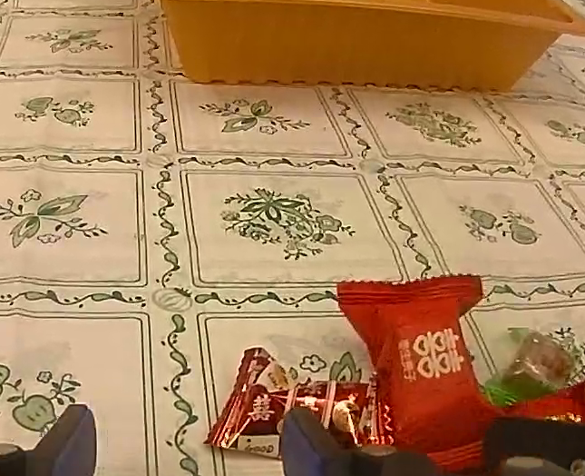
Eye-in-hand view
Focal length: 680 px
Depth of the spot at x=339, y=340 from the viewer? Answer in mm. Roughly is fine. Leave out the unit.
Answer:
232
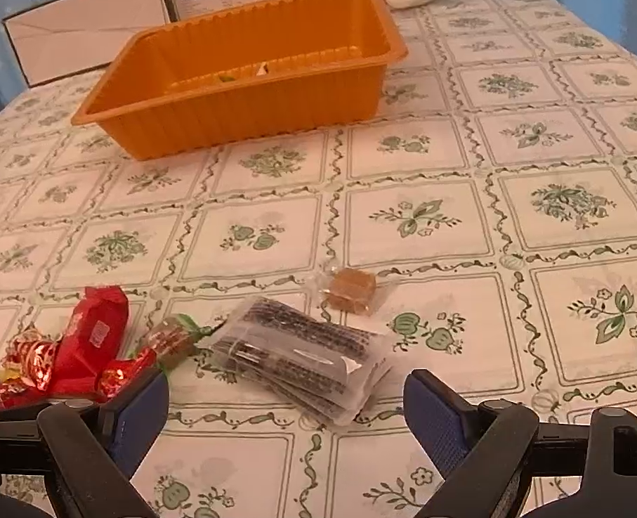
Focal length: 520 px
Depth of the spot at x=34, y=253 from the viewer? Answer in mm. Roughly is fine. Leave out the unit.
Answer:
361
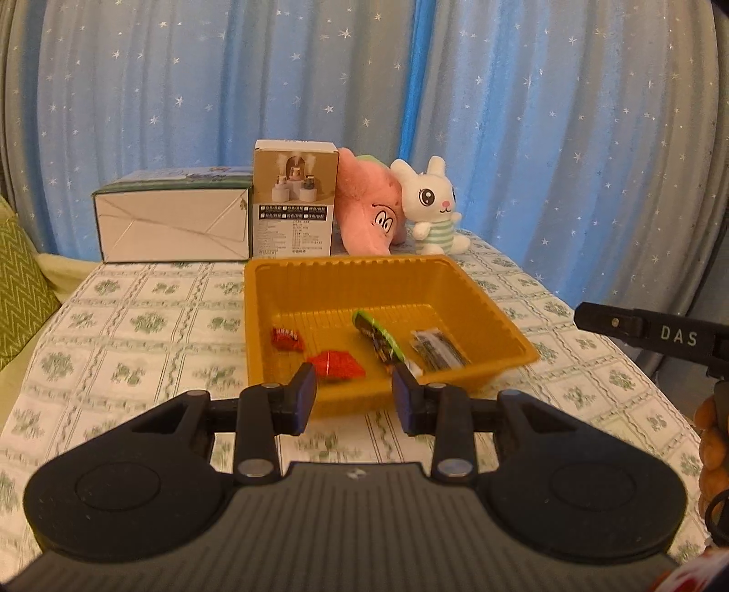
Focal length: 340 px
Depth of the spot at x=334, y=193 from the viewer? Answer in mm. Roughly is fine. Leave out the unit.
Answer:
531
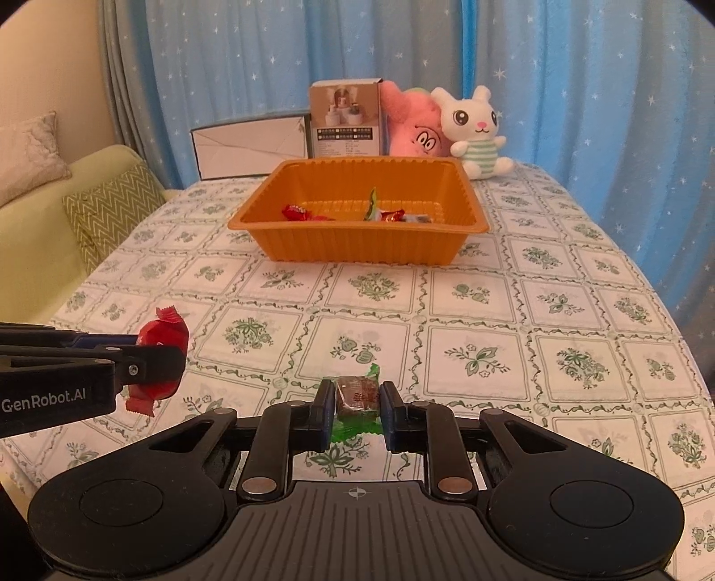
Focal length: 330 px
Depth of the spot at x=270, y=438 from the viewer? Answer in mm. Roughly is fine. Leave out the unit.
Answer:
75
